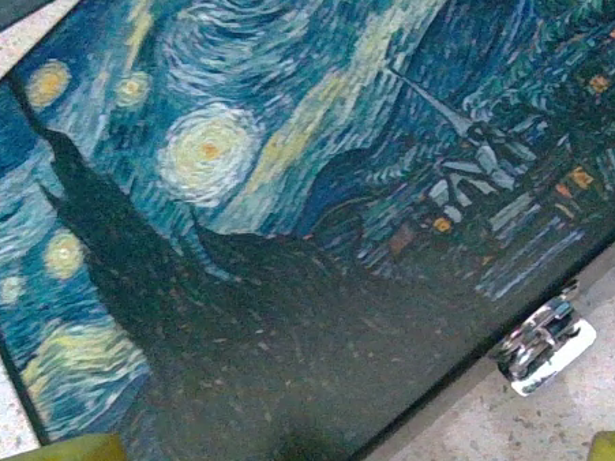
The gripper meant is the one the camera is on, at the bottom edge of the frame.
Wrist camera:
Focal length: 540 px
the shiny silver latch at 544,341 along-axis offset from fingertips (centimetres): 5
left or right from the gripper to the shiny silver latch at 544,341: right
